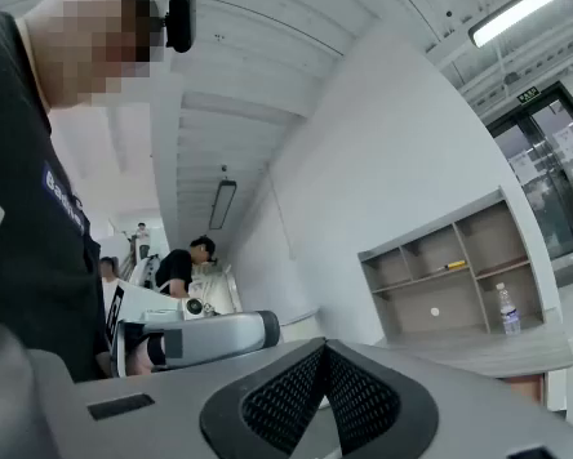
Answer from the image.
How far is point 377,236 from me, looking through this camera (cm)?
112.2 centimeters
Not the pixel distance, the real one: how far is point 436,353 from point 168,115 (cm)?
229.8 centimeters
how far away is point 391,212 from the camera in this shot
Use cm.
102.6 centimeters
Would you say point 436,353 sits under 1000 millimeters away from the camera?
yes
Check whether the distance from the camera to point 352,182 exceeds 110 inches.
no
